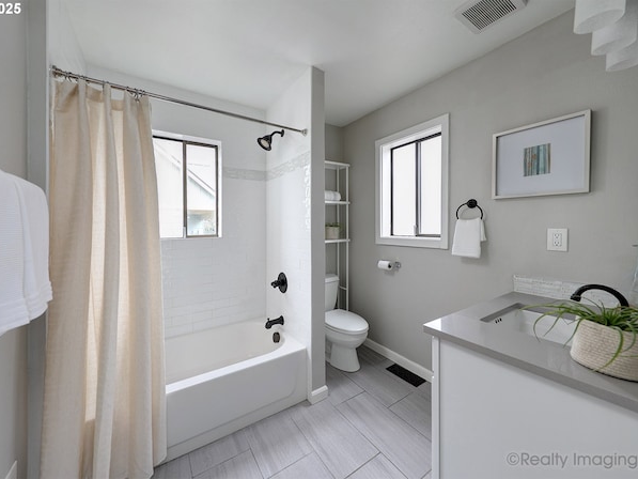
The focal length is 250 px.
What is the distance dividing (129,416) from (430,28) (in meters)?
2.72

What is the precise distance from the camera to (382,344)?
2.55 metres

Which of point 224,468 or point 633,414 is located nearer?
point 633,414

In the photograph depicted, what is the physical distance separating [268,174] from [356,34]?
1.30 meters

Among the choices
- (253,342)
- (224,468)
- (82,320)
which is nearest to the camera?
(82,320)

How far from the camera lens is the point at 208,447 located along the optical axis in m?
1.49

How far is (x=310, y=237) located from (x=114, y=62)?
1.85 metres

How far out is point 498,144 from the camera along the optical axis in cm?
167

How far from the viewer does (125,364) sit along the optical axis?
1.29 metres

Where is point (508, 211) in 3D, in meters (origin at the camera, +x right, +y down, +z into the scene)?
(1.21, -0.18, 1.64)

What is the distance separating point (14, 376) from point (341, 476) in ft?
4.96

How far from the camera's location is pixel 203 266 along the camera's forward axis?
2.18 metres

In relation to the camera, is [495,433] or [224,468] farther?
[224,468]

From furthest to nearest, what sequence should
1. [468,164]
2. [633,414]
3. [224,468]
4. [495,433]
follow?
[468,164] → [224,468] → [495,433] → [633,414]

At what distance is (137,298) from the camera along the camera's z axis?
1267 millimetres

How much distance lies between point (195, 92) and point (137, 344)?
2.01 metres

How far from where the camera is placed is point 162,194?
208 centimetres

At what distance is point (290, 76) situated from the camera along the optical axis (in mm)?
1958

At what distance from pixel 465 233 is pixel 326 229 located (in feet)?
4.31

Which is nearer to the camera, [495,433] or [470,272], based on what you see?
[495,433]

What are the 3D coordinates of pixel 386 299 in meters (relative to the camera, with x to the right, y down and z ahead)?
(0.66, 0.60, 2.49)

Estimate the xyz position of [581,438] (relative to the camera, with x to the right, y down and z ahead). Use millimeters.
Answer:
(724, 551, 710)

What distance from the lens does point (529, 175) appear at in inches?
60.4
